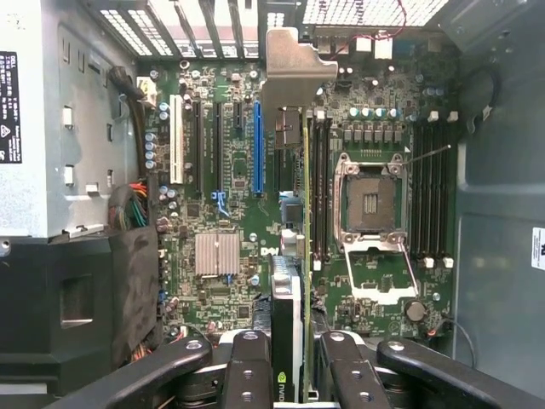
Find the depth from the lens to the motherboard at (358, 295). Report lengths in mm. It's 305 millimetres away.
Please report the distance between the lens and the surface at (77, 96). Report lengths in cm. 23.1 centimetres, roughly.
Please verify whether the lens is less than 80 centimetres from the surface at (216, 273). Yes.
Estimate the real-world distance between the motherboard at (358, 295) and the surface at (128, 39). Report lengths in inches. Roughly 12.0 inches.
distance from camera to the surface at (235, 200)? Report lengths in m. Depth: 0.343 metres.
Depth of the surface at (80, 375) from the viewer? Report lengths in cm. Roughly 21.9 centimetres.
